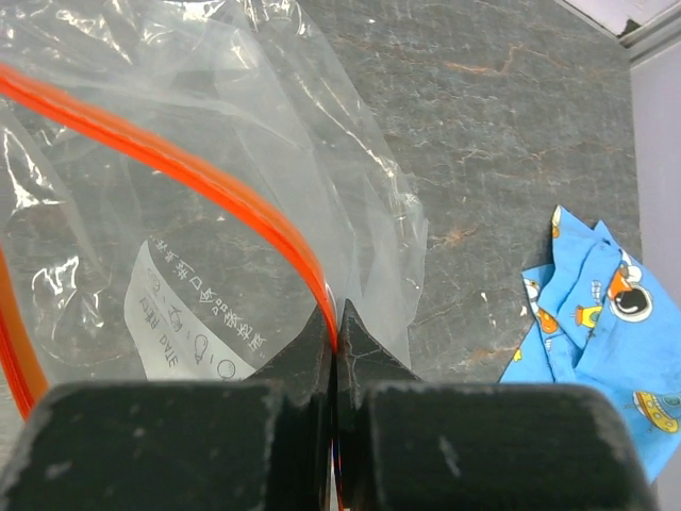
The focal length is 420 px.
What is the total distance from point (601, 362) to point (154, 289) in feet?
1.23

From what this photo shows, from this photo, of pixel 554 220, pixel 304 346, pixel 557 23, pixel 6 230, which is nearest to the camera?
pixel 304 346

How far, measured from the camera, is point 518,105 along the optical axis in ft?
1.39

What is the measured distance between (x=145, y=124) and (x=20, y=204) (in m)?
0.09

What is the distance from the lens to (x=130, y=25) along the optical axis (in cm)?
26.9

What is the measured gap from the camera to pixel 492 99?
407 mm

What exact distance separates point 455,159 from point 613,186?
228 millimetres

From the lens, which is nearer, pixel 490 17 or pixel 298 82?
pixel 298 82

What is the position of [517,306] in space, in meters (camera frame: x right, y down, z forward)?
(0.158, 0.044, 0.369)

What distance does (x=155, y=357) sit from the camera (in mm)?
235

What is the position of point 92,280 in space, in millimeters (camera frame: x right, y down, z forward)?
(-139, 13, 230)

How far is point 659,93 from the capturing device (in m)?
0.53

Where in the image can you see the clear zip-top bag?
[233, 267]

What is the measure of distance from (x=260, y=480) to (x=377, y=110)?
1.127 ft

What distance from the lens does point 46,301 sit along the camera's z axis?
219 millimetres

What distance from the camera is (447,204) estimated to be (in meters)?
0.36

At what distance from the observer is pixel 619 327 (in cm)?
37.6

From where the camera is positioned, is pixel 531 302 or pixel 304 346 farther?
pixel 531 302
